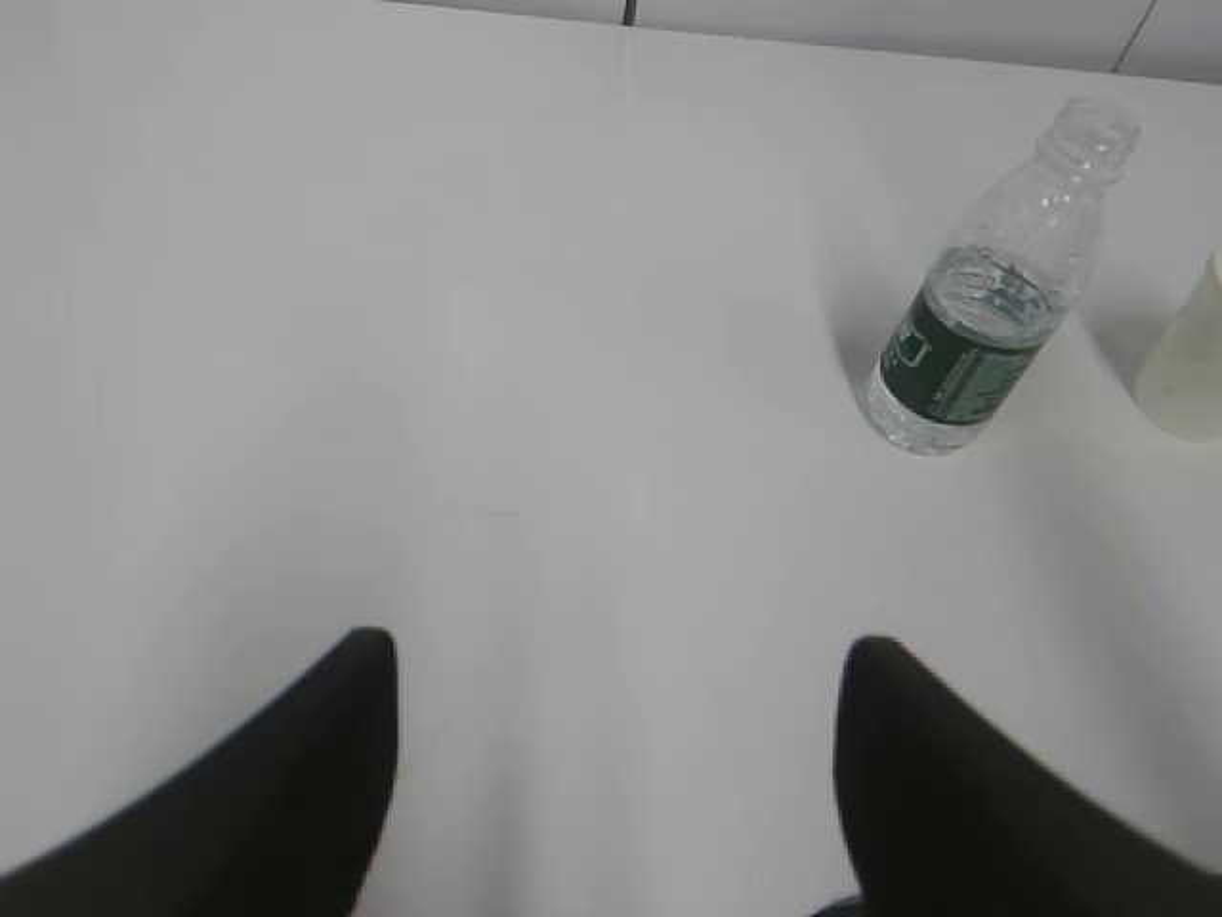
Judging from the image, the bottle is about 162 mm long.
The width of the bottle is 52 mm.
